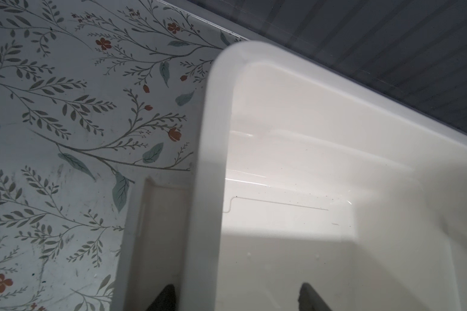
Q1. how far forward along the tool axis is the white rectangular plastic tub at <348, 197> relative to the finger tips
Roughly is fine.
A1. 0.23 meters

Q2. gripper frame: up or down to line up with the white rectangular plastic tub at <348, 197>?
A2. down

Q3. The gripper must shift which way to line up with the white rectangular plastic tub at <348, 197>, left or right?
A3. right

